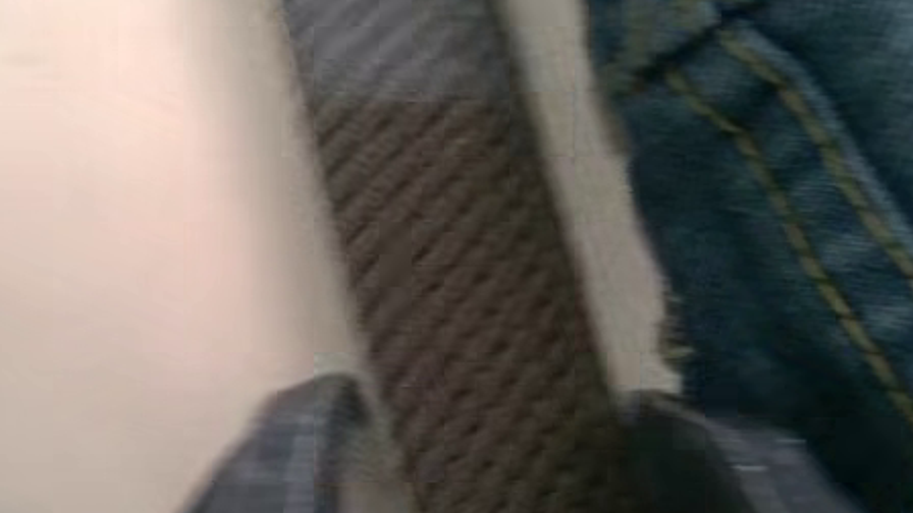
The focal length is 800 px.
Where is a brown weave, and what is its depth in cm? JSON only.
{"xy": [477, 501], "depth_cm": 9.1}
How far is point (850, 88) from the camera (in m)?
0.077
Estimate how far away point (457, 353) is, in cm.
9.4
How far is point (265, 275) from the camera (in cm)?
10.7
